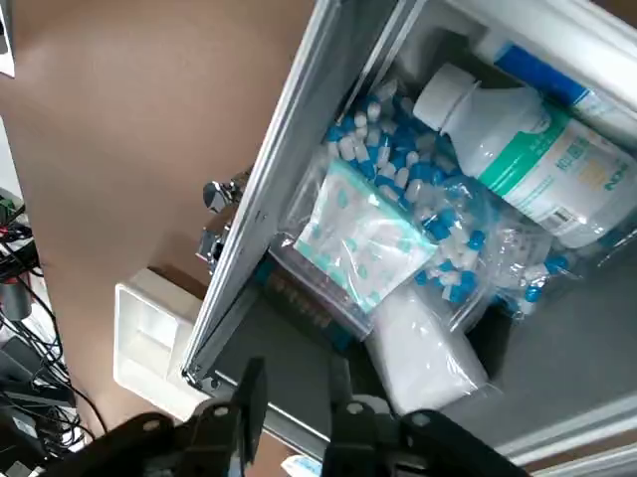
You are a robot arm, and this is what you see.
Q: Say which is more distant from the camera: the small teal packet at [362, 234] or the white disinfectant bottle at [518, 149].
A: The small teal packet
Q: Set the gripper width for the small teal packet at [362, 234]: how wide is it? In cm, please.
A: 6.3 cm
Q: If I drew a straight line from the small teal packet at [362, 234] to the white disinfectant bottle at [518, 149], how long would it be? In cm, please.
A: 8.1 cm
